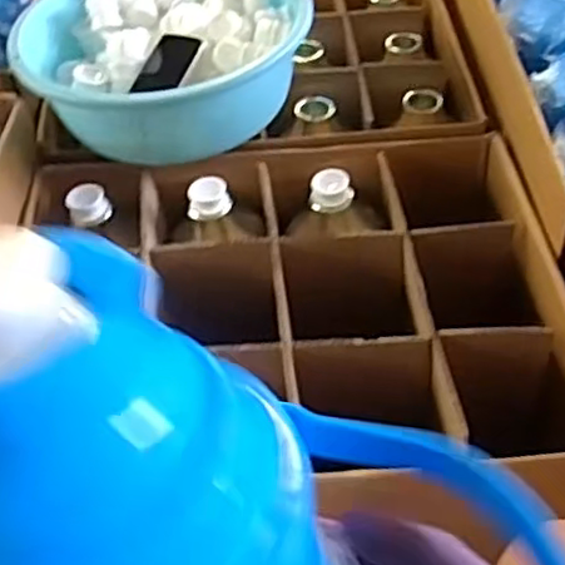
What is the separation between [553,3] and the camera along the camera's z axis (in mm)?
981

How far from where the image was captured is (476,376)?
2.752 ft

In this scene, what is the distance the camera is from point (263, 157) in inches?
39.45

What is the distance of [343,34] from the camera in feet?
3.907

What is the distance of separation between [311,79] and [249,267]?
334 millimetres

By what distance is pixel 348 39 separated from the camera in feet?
3.865

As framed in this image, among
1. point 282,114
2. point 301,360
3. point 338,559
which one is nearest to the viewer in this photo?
point 338,559

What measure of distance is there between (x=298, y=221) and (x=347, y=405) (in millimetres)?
279

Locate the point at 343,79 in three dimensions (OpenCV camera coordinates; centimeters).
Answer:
(8.3, -27.6, 107.6)

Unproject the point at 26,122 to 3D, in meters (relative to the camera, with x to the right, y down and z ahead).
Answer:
(-0.322, -0.203, 1.018)

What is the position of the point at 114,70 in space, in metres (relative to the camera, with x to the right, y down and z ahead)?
(-0.210, -0.265, 0.998)

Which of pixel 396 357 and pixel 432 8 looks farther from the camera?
pixel 432 8

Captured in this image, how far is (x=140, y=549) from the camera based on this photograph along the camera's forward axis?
9.48 inches

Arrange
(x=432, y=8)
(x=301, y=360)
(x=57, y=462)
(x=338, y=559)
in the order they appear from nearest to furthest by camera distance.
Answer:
(x=57, y=462) → (x=338, y=559) → (x=301, y=360) → (x=432, y=8)

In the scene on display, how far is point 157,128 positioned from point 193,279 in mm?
185

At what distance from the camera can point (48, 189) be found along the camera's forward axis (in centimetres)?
101.6

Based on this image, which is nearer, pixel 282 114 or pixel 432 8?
pixel 282 114

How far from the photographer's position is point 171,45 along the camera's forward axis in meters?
1.011

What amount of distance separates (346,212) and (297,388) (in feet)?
0.855

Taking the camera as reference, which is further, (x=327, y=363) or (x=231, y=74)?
(x=231, y=74)

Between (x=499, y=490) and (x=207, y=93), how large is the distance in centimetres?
69.4

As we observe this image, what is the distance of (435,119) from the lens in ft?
3.457

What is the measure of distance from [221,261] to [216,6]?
37.0 centimetres
